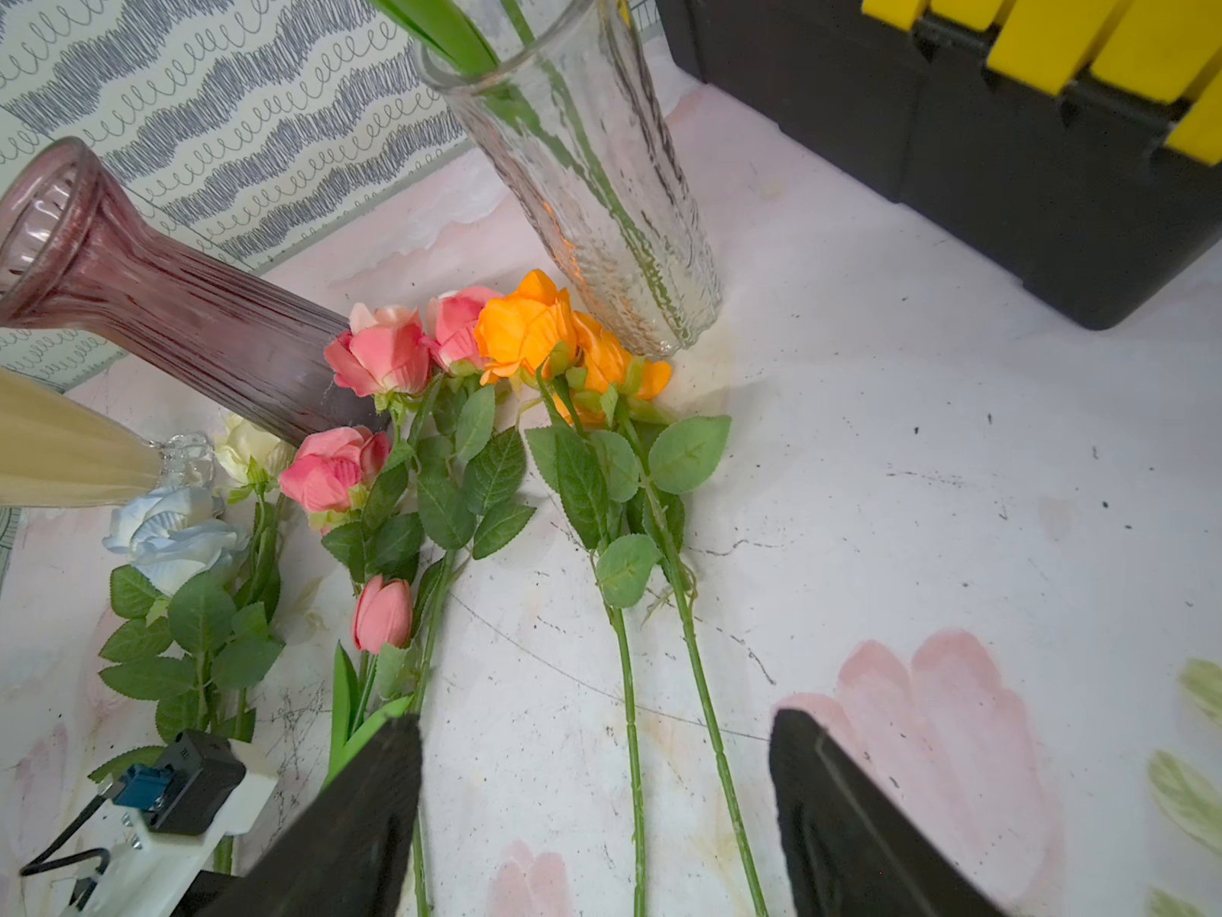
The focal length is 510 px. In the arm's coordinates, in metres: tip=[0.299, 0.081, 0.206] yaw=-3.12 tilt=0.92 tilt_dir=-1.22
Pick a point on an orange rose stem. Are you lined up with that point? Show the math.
Orange rose stem: pixel (651, 491)
Spot straight below the gripper: (741, 698)
Offset right in the image ≈ -0.030 m
Offset up in the image ≈ 0.092 m
Image right, in the arm's axes = (cos(yaw), sin(yaw)) = (cos(-3.12), sin(-3.12)) = (-1.000, -0.022)
Image up, in the arm's axes = (-sin(yaw), cos(yaw)) = (0.022, -1.000)
Move = offset right × image right + offset up × image up = -0.030 × (-1.000, -0.022) + 0.092 × (0.022, -1.000) = (0.032, -0.091) m
Goal = tip + move = (0.299, 0.081) + (0.032, -0.091) = (0.331, -0.010) m
Length of the move = √(0.032² + (-0.091)²) = 0.096 m
Lined up (within 0.02 m)? 0.096 ≥ 0.02, so no
